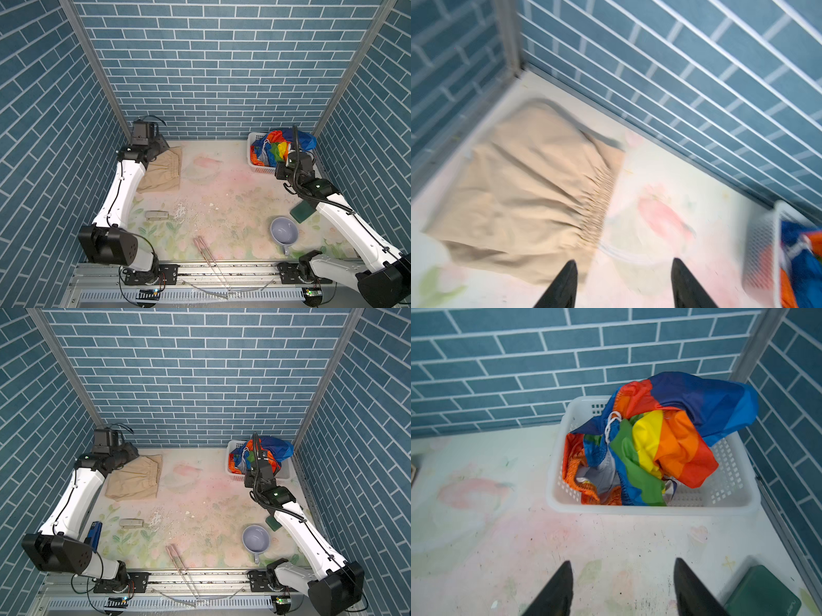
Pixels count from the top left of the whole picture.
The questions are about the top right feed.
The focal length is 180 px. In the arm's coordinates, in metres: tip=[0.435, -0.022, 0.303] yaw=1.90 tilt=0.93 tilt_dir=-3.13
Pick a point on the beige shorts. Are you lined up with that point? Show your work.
Beige shorts: pixel (529, 189)
Going straight down, the gripper lands at: (561, 250)
Offset right in the picture: about -0.075 m
Offset up in the picture: about 0.105 m
Picture right, in the arm's axes = (cos(yaw), sin(yaw)) = (cos(1.90), sin(1.90)) = (-0.323, 0.946)
Picture up, in the arm's axes = (-sin(yaw), cos(yaw)) = (-0.946, -0.323)
Move = offset right * picture right + offset up * picture up = -0.075 * (-0.323, 0.946) + 0.105 * (-0.946, -0.323) = (-0.075, -0.105) m
Target = tip + move = (0.435, -0.022) + (-0.075, -0.105) = (0.360, -0.127) m
Length of the move = sqrt((-0.075)^2 + (-0.105)^2) = 0.129 m
Lined up (within 0.02 m)? 0.129 >= 0.02, so no
